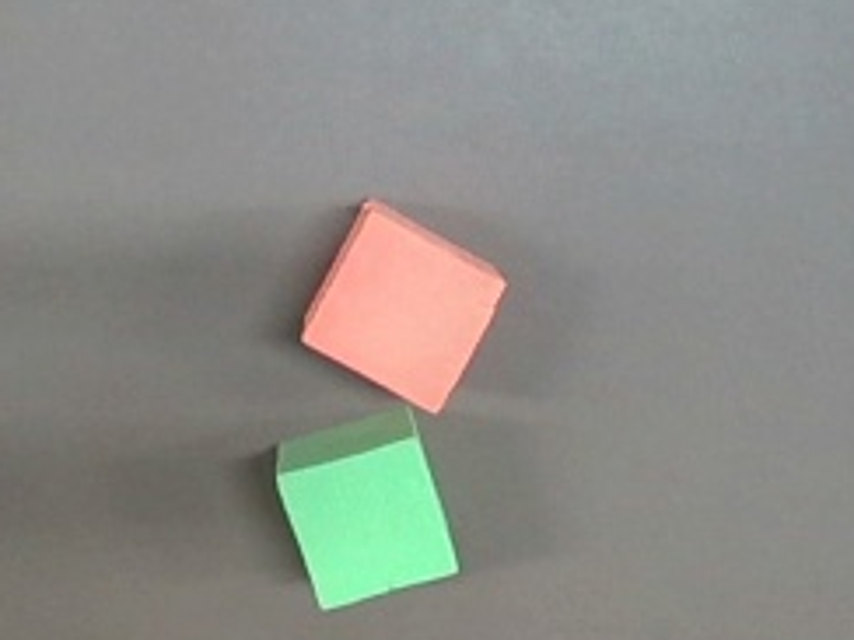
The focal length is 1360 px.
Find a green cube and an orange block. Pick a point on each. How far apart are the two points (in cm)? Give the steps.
Green cube: pixel (358, 491), depth ≈ 54.0 cm
Orange block: pixel (407, 299), depth ≈ 52.7 cm
Gap in the image plane ≈ 7.9 cm
Depth gap = 54.0 − 52.7 = 1.3 cm
Distance = √(gap in the image plane² + depth gap²) = √(7.9² + 1.3²) = 8.0 cm
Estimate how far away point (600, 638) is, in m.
0.609
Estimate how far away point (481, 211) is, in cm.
57.8
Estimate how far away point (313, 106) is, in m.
0.572
